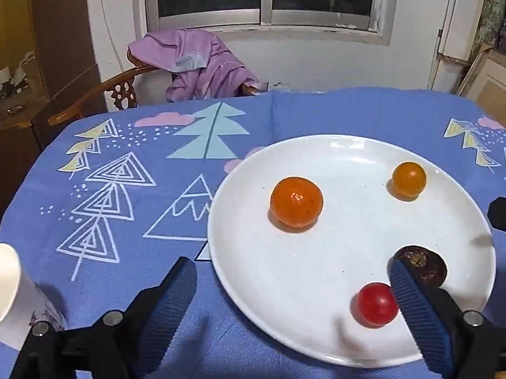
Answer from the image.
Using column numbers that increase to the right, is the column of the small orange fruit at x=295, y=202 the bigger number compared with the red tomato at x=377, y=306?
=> no
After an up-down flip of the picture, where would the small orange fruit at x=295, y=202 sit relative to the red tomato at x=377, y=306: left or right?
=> left
